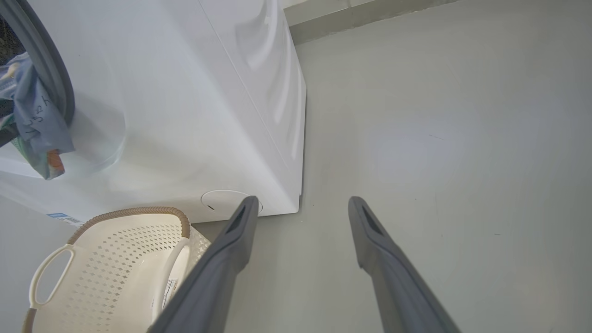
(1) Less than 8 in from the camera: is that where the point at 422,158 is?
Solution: No
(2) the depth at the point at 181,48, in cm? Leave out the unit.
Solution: 18.4
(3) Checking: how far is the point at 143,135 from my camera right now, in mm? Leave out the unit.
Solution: 268
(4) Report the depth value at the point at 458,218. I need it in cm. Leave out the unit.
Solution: 35.0
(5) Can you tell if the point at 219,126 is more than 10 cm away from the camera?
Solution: Yes
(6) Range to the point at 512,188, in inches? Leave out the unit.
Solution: 13.7
